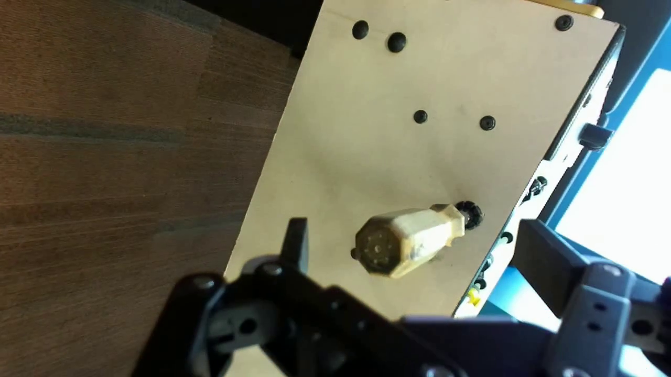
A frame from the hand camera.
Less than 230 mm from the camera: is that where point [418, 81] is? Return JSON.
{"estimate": false}

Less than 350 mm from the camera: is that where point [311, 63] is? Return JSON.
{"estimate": false}

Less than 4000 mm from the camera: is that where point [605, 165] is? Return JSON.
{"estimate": true}

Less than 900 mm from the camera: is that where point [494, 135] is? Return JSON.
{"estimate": true}

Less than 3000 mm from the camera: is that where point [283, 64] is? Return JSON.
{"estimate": true}

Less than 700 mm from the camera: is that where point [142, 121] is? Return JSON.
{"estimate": false}

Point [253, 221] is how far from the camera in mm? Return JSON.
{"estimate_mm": 534}

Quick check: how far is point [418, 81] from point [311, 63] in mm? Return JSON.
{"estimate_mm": 143}

